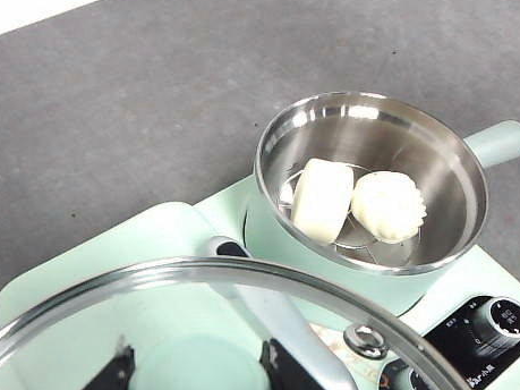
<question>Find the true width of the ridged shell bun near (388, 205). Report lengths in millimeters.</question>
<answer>I'd say 56 millimeters.</answer>
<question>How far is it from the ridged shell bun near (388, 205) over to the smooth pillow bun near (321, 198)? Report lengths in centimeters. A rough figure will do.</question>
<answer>Somewhere around 5 centimeters.</answer>
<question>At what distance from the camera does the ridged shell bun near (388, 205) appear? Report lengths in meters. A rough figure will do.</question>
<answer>Approximately 0.36 meters.</answer>
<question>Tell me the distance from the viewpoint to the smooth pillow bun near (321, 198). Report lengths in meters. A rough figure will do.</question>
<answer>Maybe 0.37 meters.</answer>
